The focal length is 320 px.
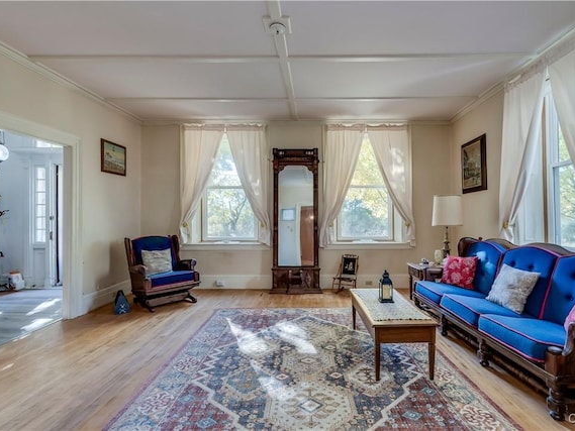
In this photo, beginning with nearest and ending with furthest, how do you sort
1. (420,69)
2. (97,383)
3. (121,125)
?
(97,383), (420,69), (121,125)

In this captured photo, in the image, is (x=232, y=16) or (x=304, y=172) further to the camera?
(x=304, y=172)

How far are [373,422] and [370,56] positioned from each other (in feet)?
10.2

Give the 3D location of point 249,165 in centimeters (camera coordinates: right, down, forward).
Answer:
(-65, -85, 532)

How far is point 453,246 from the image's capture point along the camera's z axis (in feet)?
17.0

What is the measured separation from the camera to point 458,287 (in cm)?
353

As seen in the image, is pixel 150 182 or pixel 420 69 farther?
pixel 150 182

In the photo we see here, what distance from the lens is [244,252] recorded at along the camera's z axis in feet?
17.6

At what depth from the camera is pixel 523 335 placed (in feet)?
6.95

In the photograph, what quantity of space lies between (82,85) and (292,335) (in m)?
3.86

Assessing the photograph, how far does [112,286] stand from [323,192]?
140 inches

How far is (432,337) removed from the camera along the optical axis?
7.61 feet

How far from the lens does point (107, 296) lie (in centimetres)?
451

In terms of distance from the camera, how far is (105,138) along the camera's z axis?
4499 millimetres

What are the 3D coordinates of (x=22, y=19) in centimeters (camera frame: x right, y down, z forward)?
(-215, -159, 254)

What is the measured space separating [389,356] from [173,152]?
4.57 meters

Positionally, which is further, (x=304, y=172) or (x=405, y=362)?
(x=304, y=172)

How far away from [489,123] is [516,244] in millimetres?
1636

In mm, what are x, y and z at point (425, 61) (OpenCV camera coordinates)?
(1419, -1585, 3239)

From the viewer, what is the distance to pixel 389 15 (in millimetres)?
2508

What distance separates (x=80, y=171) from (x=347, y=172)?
151 inches

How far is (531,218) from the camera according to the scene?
3429mm

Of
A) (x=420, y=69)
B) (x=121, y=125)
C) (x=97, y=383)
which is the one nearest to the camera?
(x=97, y=383)
